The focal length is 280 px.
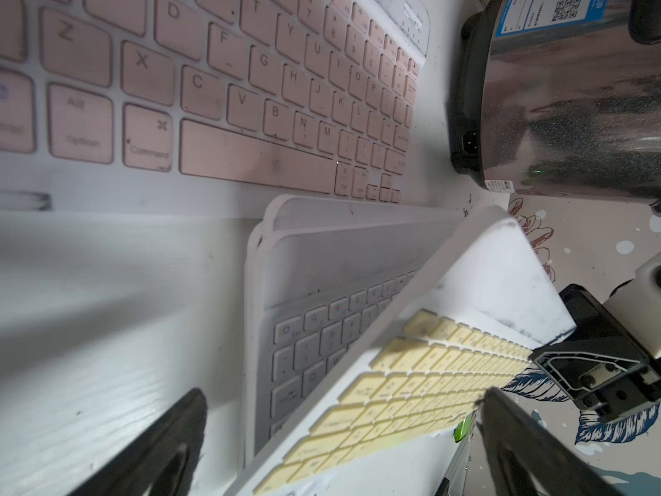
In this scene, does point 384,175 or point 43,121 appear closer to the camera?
point 43,121

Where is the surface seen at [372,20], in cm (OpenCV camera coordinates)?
(2.5, -12.5, 16.1)

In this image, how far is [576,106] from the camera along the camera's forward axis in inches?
7.86

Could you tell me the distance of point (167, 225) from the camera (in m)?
0.107

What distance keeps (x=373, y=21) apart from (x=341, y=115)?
0.058 metres

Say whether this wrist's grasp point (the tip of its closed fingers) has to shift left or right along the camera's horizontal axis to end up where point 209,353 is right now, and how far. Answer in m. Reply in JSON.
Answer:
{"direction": "left", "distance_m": 0.059}

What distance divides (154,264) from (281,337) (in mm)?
57

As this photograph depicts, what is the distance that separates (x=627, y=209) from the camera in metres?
0.490

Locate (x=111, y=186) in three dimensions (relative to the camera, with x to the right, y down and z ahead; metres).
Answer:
(-0.069, -0.018, 0.091)

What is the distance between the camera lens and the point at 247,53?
4.41 inches

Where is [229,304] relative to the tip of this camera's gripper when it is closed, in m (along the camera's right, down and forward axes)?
(-0.051, -0.024, 0.037)

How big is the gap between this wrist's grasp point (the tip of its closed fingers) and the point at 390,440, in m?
0.072

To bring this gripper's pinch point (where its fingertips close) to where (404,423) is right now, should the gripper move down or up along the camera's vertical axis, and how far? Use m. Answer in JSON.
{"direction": "down", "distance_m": 0.033}

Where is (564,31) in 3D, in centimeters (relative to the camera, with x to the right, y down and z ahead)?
(16.9, -14.6, 19.1)

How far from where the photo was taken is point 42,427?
9.3 centimetres

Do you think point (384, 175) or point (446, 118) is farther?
point (446, 118)

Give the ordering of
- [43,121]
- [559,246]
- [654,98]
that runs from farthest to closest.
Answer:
[559,246], [654,98], [43,121]

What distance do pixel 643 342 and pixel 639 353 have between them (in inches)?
0.50

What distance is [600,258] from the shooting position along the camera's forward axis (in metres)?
0.521

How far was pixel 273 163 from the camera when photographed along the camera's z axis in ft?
0.429

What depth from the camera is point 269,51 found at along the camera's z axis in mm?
119

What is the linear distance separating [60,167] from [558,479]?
0.147 metres

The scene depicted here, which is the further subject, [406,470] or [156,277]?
[406,470]

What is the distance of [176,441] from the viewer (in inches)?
3.16

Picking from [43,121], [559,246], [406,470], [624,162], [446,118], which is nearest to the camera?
[43,121]

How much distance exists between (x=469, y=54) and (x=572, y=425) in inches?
28.87

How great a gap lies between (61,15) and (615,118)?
0.300m
